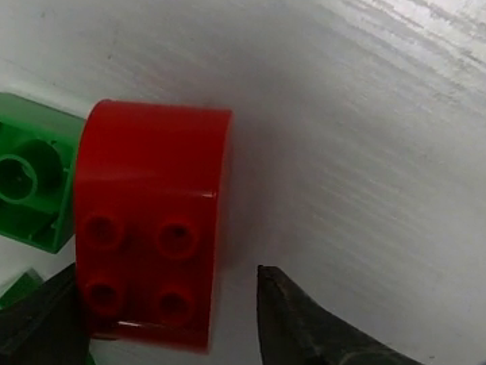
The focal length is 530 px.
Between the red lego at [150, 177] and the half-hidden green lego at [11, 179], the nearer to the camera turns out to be the red lego.
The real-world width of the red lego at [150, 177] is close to 1.2 inches.
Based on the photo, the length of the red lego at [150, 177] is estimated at 2.2 inches.
